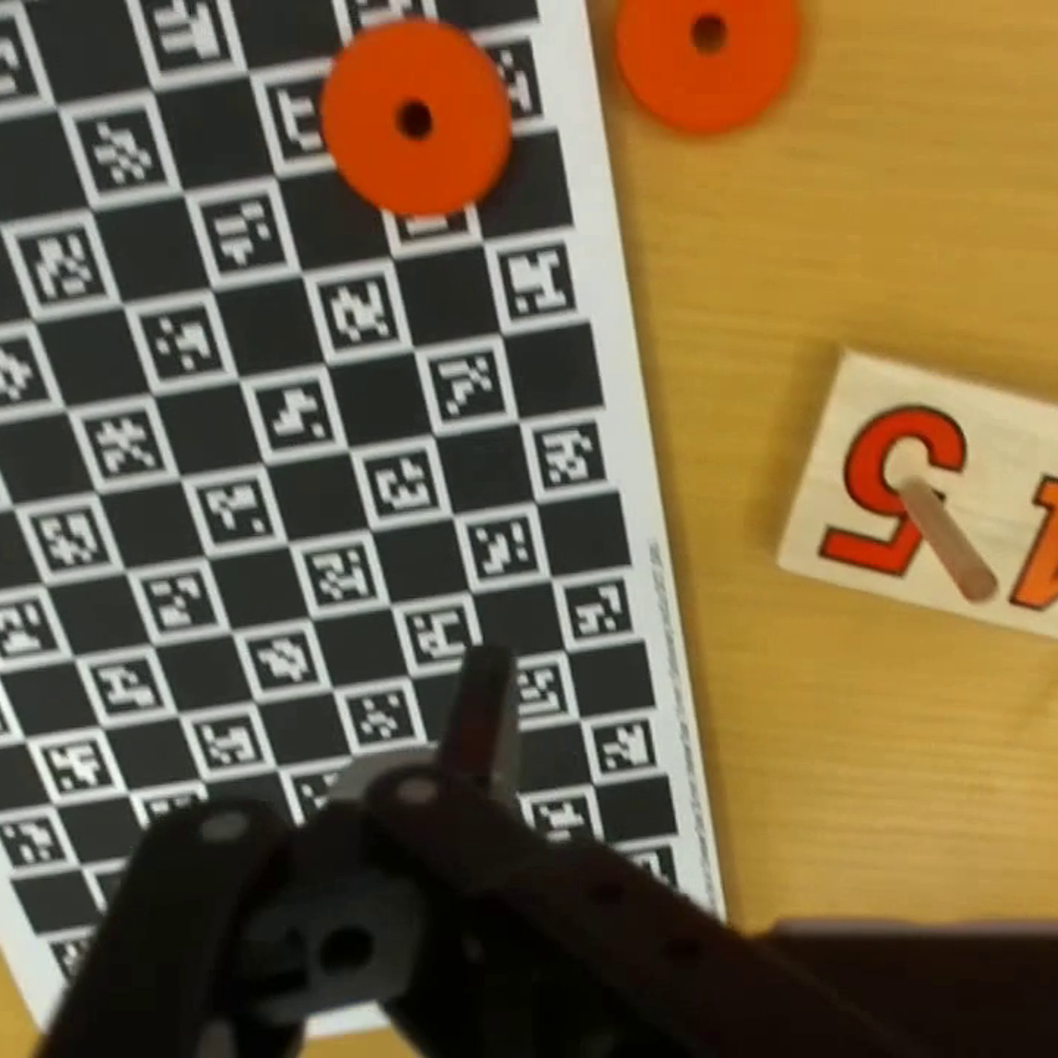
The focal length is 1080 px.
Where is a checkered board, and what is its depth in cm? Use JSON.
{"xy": [200, 423], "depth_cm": 24.6}
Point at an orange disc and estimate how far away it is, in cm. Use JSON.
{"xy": [416, 105], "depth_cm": 21.7}
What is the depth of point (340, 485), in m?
0.253
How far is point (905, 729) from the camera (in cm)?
28.7
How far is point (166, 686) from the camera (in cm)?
27.0
